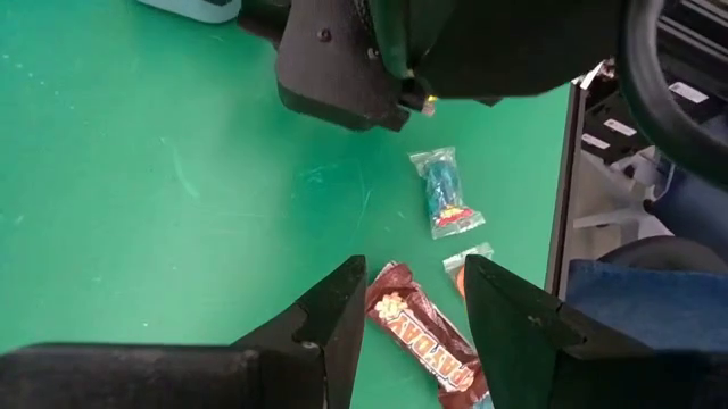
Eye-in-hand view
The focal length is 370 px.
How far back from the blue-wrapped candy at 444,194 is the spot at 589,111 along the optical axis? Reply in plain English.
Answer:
Seen from the camera, the spot at 589,111 lies further off than the blue-wrapped candy at 444,194 by about 23.6 cm.
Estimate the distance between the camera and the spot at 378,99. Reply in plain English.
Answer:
The camera depth at the spot at 378,99 is 15.2 cm.
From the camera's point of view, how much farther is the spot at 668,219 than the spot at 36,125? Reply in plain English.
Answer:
The offset in depth of the spot at 668,219 relative to the spot at 36,125 is 58.2 cm.
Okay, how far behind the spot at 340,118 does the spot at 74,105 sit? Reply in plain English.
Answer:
With the spot at 340,118 set to zero depth, the spot at 74,105 sits at 7.6 cm.
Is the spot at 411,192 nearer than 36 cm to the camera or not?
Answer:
Yes.
